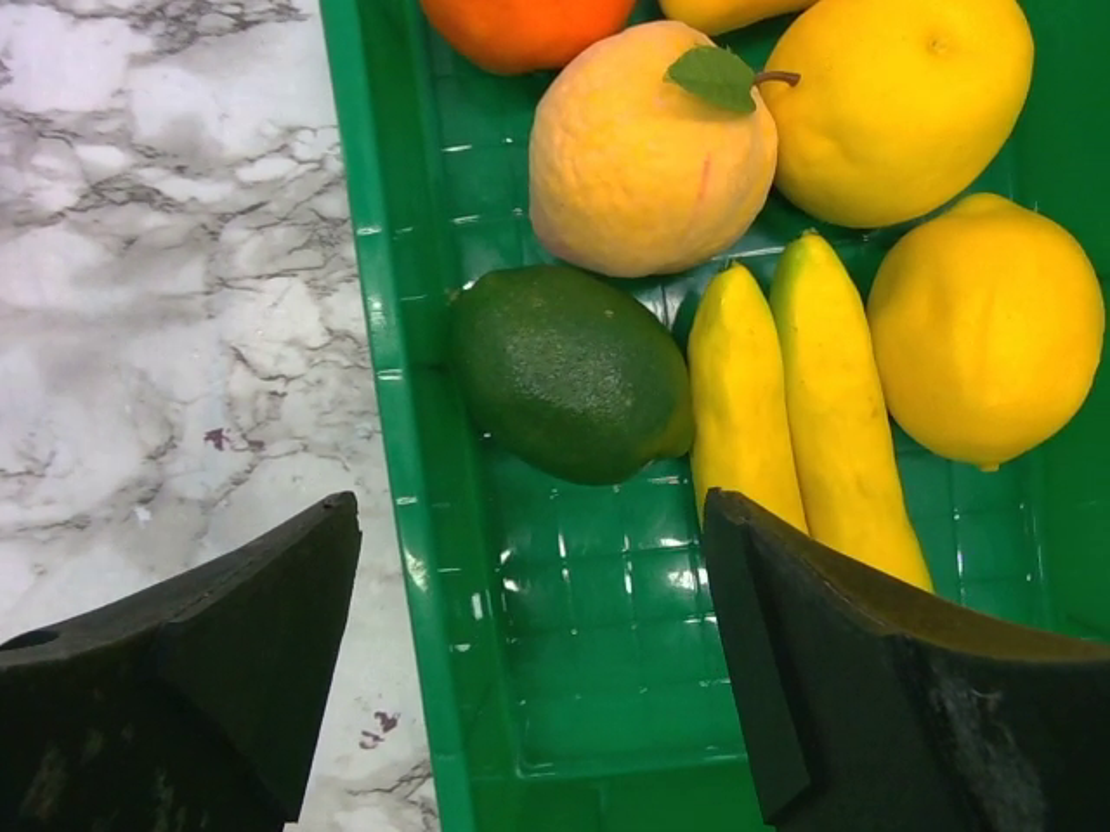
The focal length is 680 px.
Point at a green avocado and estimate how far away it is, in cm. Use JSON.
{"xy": [569, 370], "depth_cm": 20.5}
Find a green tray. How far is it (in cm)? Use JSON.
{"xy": [391, 347], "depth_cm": 20.7}
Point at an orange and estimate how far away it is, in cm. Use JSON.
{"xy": [521, 26], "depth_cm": 20.4}
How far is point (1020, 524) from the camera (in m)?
0.263
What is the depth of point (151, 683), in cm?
7.3
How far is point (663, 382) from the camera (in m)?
0.212
